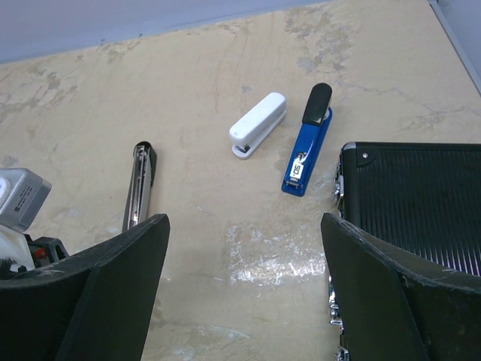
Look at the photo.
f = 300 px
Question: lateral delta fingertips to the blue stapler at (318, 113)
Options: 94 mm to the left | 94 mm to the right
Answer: 94 mm to the right

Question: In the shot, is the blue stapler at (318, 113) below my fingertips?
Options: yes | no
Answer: no

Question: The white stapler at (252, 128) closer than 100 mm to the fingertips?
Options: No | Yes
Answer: No

